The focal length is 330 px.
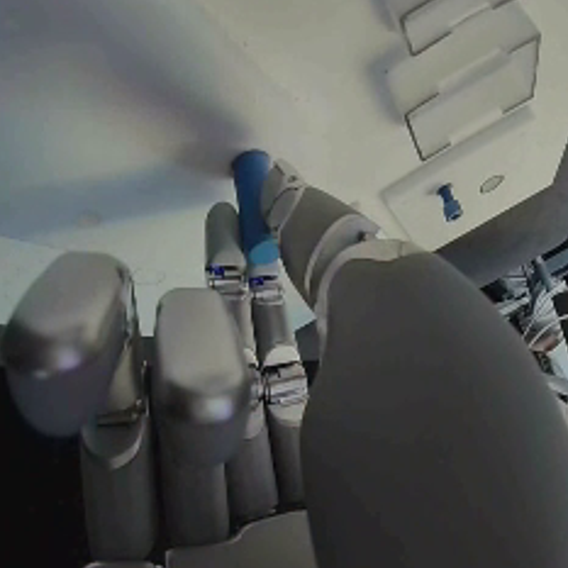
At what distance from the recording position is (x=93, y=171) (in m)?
0.129

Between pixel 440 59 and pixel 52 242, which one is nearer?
pixel 440 59

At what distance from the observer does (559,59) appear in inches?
5.05

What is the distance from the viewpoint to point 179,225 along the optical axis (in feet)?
0.591

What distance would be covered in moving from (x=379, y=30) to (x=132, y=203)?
0.415 ft

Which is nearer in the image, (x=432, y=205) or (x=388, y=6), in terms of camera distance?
(x=388, y=6)

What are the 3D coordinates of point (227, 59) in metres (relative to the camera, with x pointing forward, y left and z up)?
(0.109, 0.022, 0.065)

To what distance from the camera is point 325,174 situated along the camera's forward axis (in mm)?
182

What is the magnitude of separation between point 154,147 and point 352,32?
0.286ft

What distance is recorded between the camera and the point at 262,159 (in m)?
0.139

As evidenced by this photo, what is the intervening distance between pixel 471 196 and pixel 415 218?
52 millimetres

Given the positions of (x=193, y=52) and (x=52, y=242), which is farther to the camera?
(x=52, y=242)

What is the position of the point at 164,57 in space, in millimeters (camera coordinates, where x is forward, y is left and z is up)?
(101, 42, 62)

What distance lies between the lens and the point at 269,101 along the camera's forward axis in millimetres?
130

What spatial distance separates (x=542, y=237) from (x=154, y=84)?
0.593m

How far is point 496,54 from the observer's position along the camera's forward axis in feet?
0.348

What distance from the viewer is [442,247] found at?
0.343 metres

